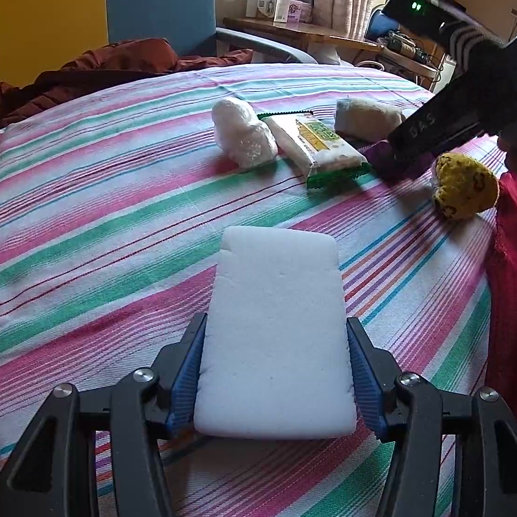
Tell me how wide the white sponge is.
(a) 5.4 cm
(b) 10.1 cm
a
